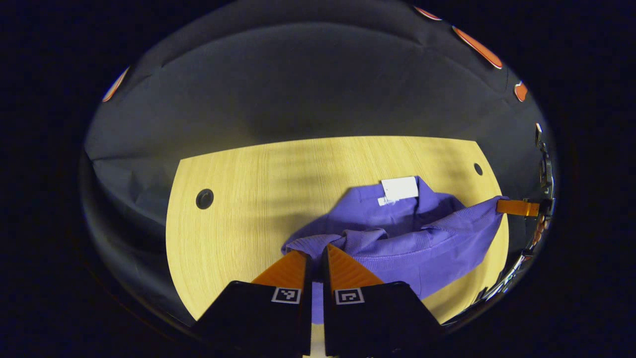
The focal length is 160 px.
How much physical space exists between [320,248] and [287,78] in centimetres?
24.6

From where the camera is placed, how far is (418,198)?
1.032 feet

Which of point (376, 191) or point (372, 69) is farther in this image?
point (376, 191)

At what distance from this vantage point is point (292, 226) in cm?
33.2

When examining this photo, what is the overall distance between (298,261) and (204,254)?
35.5 cm

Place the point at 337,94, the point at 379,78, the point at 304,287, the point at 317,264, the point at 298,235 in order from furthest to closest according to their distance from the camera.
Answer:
the point at 298,235 → the point at 337,94 → the point at 379,78 → the point at 317,264 → the point at 304,287

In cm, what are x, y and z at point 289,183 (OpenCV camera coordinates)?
(-7.1, 0.3, 38.4)

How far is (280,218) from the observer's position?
0.343 metres

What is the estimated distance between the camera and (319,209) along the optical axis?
352mm

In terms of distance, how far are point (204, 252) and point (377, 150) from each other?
1.827ft

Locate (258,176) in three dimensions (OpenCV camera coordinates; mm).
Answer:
(-157, -16, 394)

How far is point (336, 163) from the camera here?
1.296 feet

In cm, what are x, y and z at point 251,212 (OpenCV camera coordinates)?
(-15.9, 8.1, 35.0)

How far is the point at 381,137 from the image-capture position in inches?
16.67

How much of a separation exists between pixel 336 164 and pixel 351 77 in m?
0.245

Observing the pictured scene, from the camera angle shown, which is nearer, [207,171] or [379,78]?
[379,78]

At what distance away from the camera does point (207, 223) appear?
1.082 feet

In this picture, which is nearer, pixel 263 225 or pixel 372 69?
pixel 372 69

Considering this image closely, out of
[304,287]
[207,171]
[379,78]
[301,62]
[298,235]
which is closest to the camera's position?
[304,287]

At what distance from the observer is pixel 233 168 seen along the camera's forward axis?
1.323 feet

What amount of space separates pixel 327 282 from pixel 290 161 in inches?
13.85

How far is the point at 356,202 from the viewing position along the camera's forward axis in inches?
12.70

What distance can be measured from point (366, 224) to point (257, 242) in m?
0.241
